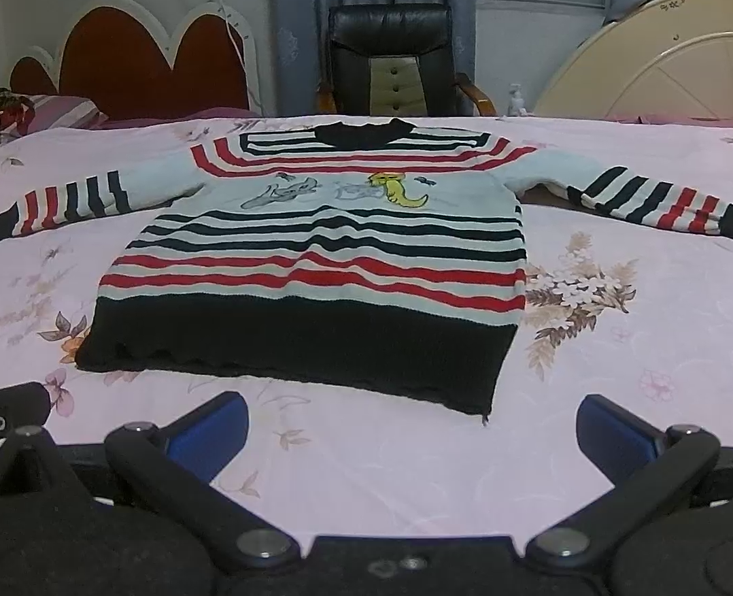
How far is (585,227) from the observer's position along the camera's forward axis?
52.0 cm

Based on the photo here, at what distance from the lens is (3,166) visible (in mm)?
748

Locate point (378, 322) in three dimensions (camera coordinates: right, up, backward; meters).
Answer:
(0.009, -0.019, -0.406)

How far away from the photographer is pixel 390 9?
1.564 m

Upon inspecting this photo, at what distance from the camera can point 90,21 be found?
1.746 metres

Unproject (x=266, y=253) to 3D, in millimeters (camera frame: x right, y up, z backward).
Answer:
(-102, 45, -510)

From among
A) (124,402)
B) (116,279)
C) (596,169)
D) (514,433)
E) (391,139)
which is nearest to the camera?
(514,433)

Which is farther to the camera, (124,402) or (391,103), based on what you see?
(391,103)

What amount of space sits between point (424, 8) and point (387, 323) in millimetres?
1569

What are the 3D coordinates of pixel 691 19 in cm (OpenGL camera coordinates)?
(128.8, 113.1, -150.5)

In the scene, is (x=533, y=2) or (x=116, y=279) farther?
(x=533, y=2)

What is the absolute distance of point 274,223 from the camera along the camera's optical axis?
55.7 cm

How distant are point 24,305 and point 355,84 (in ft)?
4.671

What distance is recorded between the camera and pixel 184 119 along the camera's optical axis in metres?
1.917

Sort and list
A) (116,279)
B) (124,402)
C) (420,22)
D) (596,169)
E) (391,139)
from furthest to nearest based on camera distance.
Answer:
(420,22) > (391,139) > (596,169) > (116,279) > (124,402)

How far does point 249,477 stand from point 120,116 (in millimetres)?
2135

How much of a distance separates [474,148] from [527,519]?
56.0 centimetres

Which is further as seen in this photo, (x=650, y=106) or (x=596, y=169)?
(x=650, y=106)

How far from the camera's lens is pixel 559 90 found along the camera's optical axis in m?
1.808

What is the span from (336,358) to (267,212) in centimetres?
26.4

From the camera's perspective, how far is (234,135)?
789 millimetres

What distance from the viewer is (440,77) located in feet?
5.452

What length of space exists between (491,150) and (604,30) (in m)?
1.441
